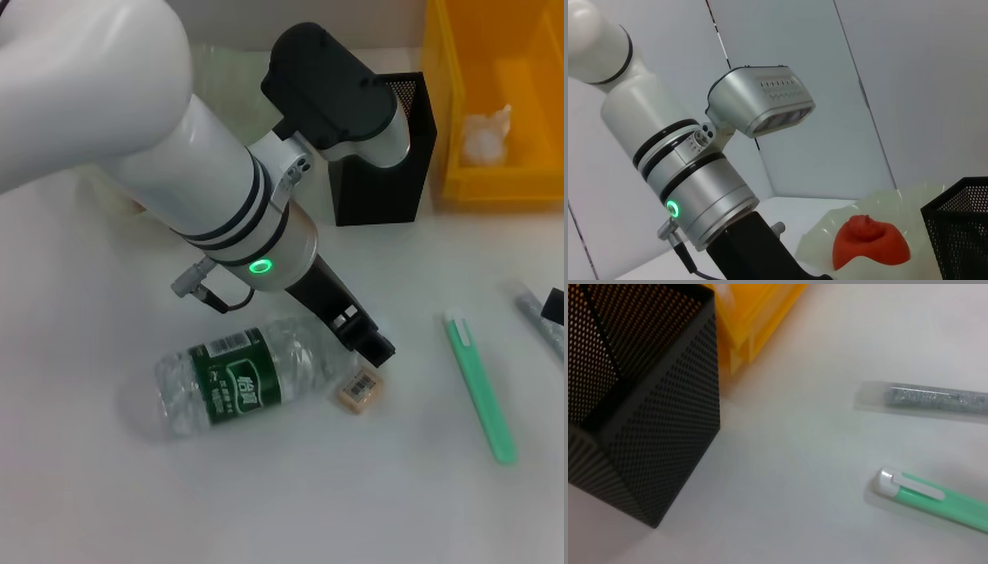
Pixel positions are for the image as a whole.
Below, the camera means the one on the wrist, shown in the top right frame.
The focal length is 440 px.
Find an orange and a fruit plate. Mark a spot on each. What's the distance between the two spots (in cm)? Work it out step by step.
Orange: at (870, 242), depth ≈ 49.7 cm
Fruit plate: at (911, 204), depth ≈ 59.0 cm
Difference in the image plane ≈ 7.3 cm
Depth difference = 59.0 - 49.7 = 9.3 cm
Distance = sqrt(difference in the image plane^2 + depth difference^2) = sqrt(7.3^2 + 9.3^2) = 11.8 cm
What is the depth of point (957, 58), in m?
0.557
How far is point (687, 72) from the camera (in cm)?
96.5
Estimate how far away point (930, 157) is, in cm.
64.3
